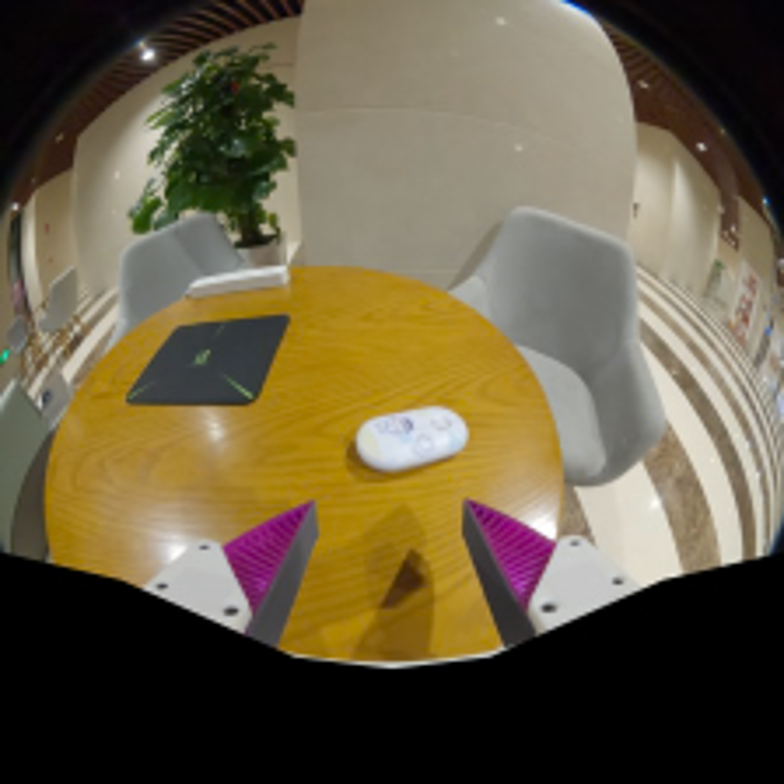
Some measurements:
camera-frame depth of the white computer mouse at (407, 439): The camera is 271 mm from the white computer mouse at (407, 439).
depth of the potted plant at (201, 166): The camera is 977 mm from the potted plant at (201, 166).
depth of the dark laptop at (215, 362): The camera is 387 mm from the dark laptop at (215, 362).
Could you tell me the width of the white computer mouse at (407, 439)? Approximately 49 mm.
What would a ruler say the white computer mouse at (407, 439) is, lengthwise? 103 mm or so.
